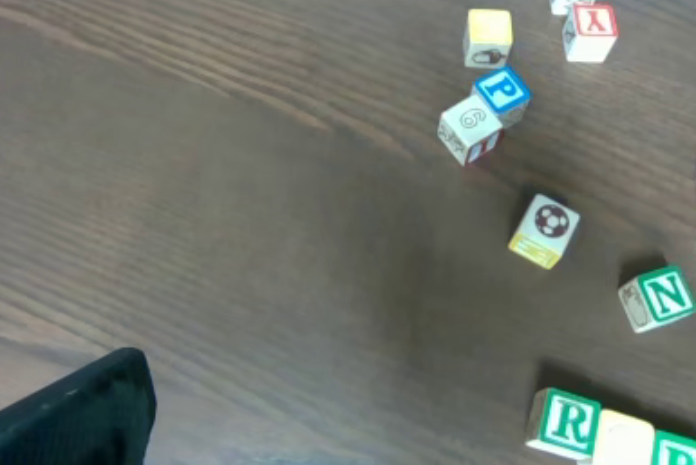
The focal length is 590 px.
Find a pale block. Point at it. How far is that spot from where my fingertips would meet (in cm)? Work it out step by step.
Where the fingertips would meet: pixel (430, 384), depth ≈ 9.5 cm
Pale block: pixel (470, 129), depth ≈ 38.0 cm
Forward = object depth - fingertip depth = 38.0 - 9.5 = 28.5 cm
Right of the fingertips ≈ 2.3 cm
Down from the fingertips ≈ -6.4 cm
Distance = √(forward² + right² + down²) = √(28.5² + 2.3² + (-6.4)²) = 29.3 cm
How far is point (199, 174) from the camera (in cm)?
38.2
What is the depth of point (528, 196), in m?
0.396
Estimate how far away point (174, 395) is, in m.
0.324
